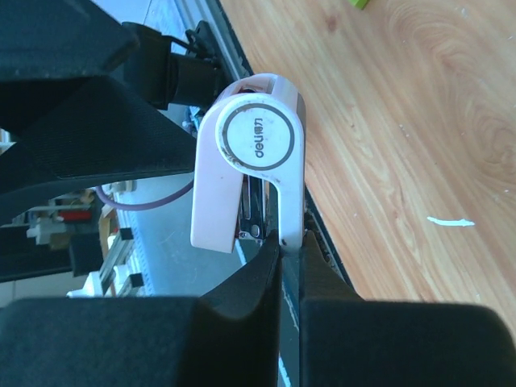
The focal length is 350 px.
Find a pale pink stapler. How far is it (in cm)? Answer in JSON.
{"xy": [250, 136], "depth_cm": 10.4}
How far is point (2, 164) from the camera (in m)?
0.152
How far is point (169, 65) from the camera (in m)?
0.402
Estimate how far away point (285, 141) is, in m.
0.104
